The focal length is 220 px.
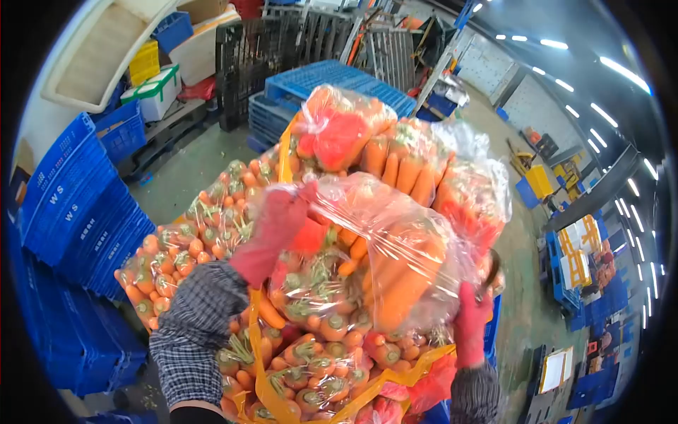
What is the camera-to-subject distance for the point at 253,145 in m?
1.743

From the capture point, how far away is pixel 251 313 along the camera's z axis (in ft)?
1.331

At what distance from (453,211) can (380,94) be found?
1.566m

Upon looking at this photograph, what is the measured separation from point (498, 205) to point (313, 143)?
0.579 m

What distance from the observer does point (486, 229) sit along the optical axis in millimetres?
491

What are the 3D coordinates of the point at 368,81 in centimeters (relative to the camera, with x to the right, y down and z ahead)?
(27.5, -132.4, 183.9)

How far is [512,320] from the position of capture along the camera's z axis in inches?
63.30

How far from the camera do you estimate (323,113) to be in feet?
1.869

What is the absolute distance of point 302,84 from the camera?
1.428 meters

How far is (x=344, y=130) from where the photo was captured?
0.574m

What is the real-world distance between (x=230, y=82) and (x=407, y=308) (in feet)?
7.040

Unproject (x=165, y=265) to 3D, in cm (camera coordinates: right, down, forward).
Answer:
(-44.5, 12.8, 40.7)

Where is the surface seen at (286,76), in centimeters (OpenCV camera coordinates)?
(-43.3, -111.3, 143.2)

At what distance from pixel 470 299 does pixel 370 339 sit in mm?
353

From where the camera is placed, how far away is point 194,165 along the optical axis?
5.364ft

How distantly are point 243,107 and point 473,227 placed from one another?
2.420m

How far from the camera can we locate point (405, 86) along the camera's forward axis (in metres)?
2.708
